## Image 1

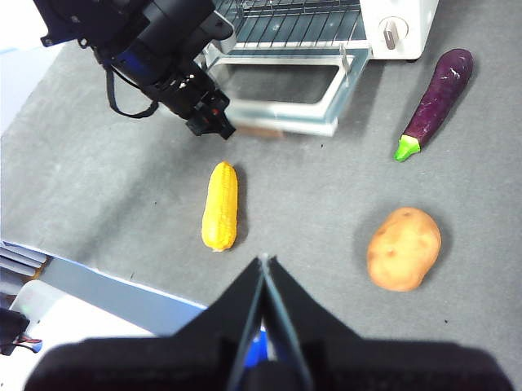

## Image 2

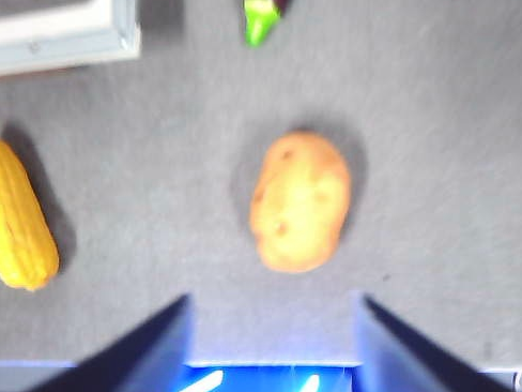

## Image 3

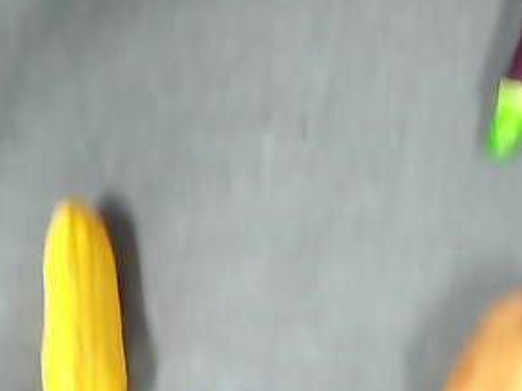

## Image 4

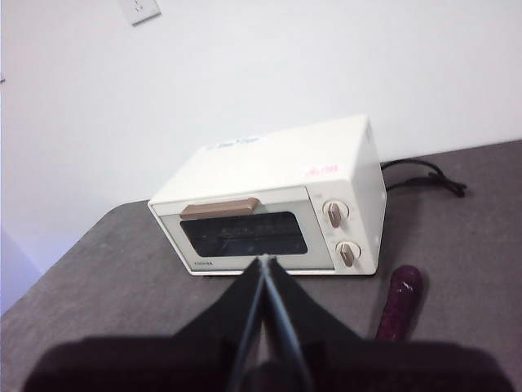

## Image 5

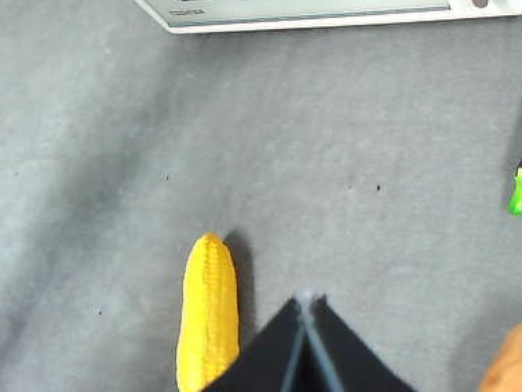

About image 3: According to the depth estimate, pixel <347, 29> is 19 inches from the camera.
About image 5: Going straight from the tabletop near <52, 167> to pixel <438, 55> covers 17 inches.
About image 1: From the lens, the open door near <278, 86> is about 24 inches away.
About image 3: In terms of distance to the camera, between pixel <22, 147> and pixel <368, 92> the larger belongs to pixel <22, 147>.
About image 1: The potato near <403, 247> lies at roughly 14 inches from the camera.
